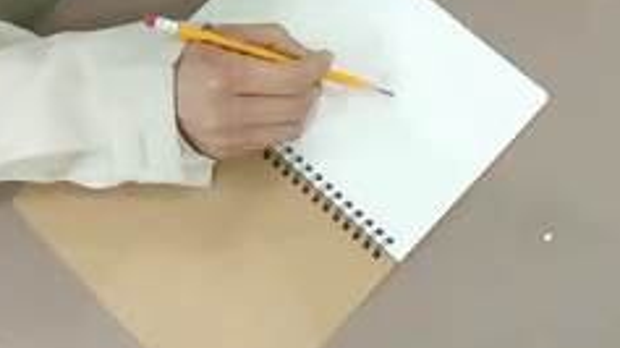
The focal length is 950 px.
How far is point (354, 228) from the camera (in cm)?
56.1
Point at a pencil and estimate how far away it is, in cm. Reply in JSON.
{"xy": [265, 53], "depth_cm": 52.9}
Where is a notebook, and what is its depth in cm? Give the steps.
Pixel: (312, 153)
Edge pixels: (120, 323), (432, 1)
Size in the image = sqrt((432 - 120)^2 + (323 - 1)^2) = 448 px
True size ≈ 28.1 cm
Distance from the camera = focal length * true size / size in the image = 950 * 28.1 / 448 = 59.6 cm
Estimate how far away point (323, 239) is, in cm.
56.0
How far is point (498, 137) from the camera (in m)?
0.576
